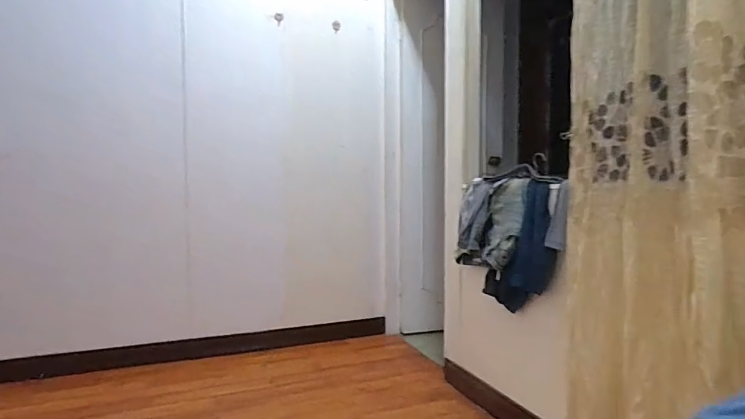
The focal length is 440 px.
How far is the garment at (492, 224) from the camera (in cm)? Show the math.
Opposite edges: (512, 178), (496, 270)
True span: about 32.1 cm
Apparent span = sqrt((512 - 496)^2 + (270 - 178)^2) = 93 px
Distance = focal length * true span / apparent span = 440 * 32.1 / 93 = 151.9 cm
